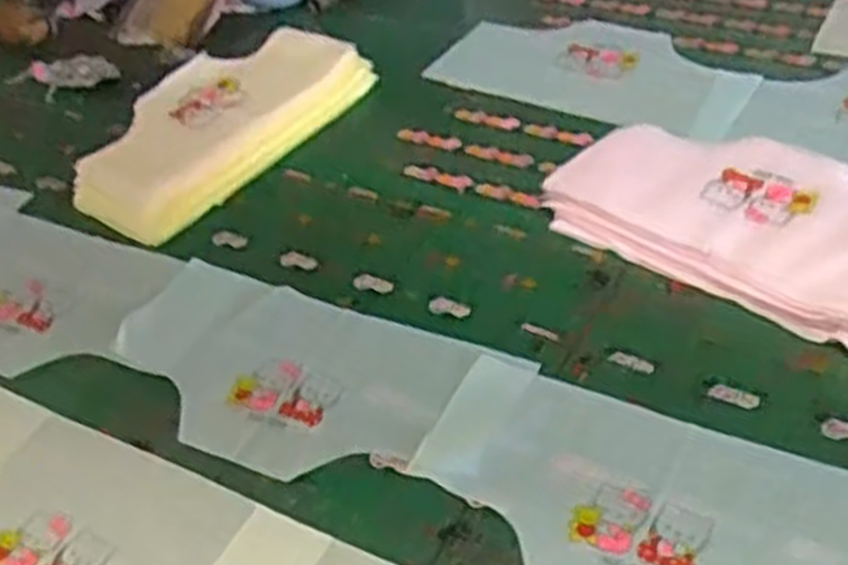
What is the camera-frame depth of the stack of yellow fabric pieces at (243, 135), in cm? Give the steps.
Edges: (90, 217), (333, 37)
Physical size parallel to the image plane ≈ 30.3 cm
Size in the image = √((333 - 90)² + (217 - 37)²) = 302 px
Focal length ≈ 1010 px
Depth = focal length × physical size / size in the image = 1010 × 30.3 / 302 = 101.3 cm
